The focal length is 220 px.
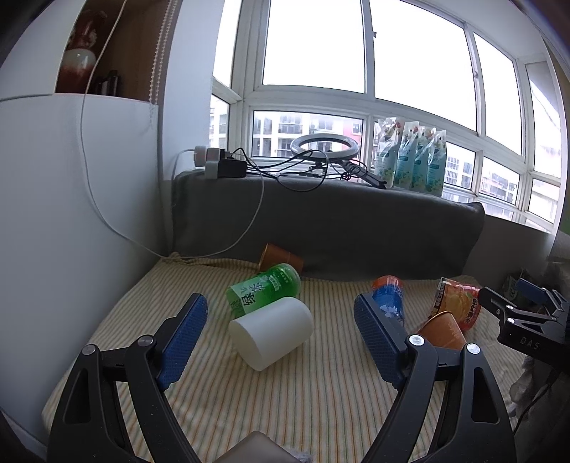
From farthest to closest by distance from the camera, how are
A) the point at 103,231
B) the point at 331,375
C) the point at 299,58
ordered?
the point at 299,58
the point at 103,231
the point at 331,375

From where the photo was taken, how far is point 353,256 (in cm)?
48.5

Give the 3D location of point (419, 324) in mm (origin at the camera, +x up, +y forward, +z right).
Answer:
(-158, 316, 248)

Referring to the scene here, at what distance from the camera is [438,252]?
1.539 ft

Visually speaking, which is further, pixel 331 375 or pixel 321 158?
pixel 321 158

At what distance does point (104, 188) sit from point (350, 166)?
574mm

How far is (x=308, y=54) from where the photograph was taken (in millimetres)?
927

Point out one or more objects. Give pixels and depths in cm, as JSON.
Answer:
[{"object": "green bottle", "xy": [263, 289], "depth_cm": 32.9}, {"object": "white cup", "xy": [272, 333], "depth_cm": 23.6}]

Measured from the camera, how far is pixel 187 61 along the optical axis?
441 mm

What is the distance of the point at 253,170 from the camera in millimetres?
493

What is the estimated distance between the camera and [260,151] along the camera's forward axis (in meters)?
1.197

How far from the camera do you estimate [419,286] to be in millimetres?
418

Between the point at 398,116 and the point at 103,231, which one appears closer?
the point at 103,231

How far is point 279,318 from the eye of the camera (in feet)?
0.831

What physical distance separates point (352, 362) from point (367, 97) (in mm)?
1254

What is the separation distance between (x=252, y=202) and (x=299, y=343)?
30.7 cm

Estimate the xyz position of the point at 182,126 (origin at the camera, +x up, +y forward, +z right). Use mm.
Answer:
(317, 526, -284)

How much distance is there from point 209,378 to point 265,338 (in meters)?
0.095
